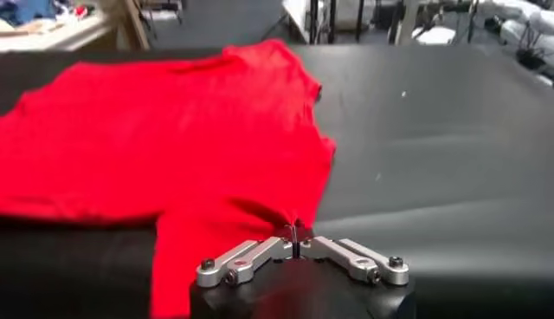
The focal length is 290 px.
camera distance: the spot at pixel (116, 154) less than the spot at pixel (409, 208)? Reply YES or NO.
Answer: NO
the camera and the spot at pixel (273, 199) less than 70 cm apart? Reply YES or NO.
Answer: YES
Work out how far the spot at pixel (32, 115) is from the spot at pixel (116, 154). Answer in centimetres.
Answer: approx. 20.2 cm
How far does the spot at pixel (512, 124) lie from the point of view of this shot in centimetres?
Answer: approx. 40.4 cm
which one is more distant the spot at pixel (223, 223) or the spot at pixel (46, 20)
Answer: the spot at pixel (46, 20)
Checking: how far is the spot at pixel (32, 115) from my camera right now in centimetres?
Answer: approx. 44.8 cm
